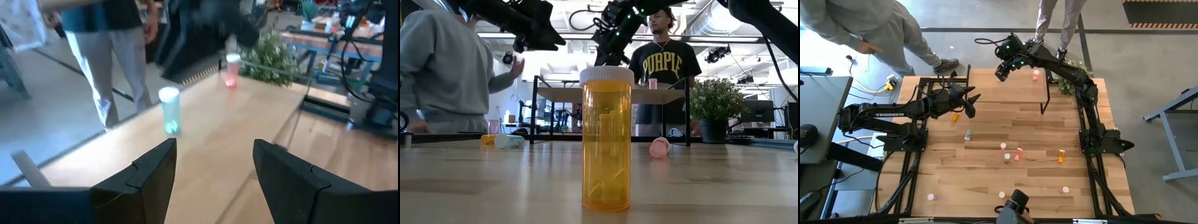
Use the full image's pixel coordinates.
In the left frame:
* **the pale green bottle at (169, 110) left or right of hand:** left
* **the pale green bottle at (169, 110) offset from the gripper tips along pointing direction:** 15.4 cm
